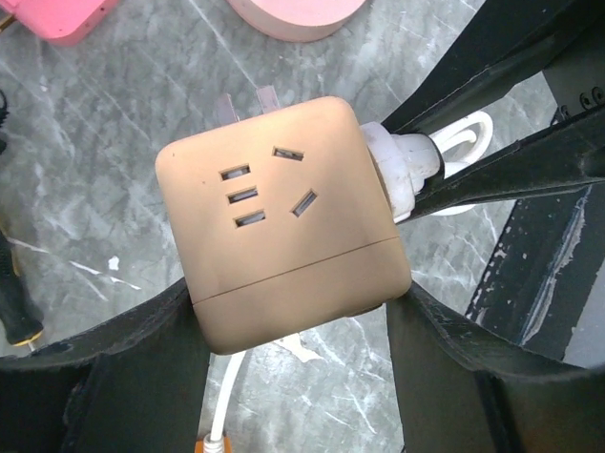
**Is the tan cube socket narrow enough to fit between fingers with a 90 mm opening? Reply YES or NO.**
YES

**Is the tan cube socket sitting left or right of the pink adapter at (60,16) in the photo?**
Right

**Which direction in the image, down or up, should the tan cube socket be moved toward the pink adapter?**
Up

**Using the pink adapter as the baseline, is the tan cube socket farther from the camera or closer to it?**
Closer

